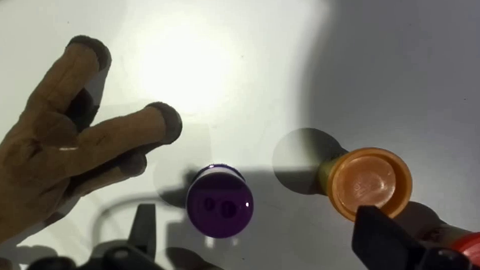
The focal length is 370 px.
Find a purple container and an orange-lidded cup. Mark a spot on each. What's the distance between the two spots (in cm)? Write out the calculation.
Purple container: at (220, 205), depth ≈ 24.3 cm
Orange-lidded cup: at (367, 184), depth ≈ 22.4 cm
Gap in the image plane ≈ 8.8 cm
Depth gap = 24.3 − 22.4 = 1.9 cm
Distance = √(gap in the image plane² + depth gap²) = √(8.8² + 1.9²) = 9.0 cm
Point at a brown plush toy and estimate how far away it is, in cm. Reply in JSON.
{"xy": [27, 170], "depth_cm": 23.2}
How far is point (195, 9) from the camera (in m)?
0.287
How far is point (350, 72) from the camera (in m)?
0.283
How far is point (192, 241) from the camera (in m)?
0.310
